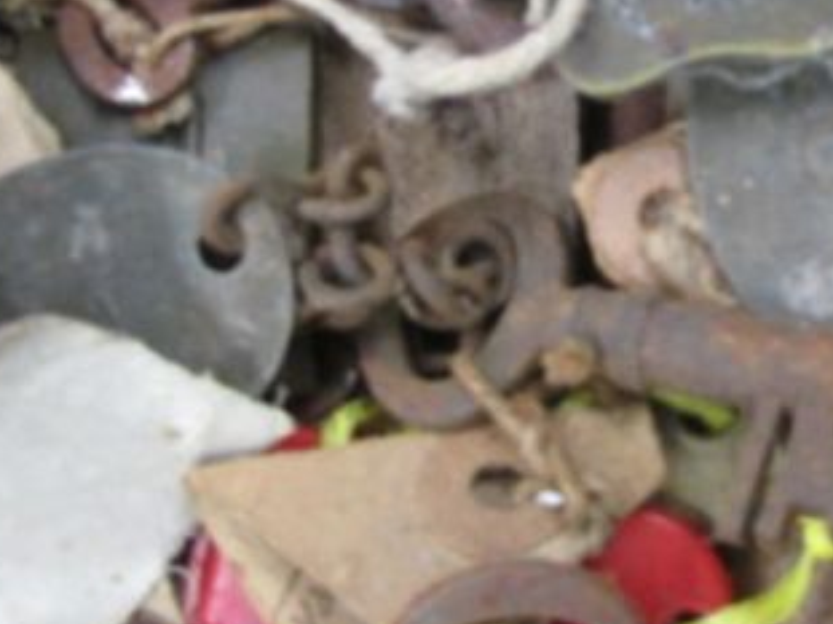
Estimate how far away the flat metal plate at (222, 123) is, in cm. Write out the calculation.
Opposite edges: (11, 65), (317, 65)
Real size: about 3.7 cm
Size in the image = 317 - 11 = 306 px
Focal length: about 1840 px
Depth = focal length * real size / size in the image = 1840 * 3.7 / 306 = 22.2 cm
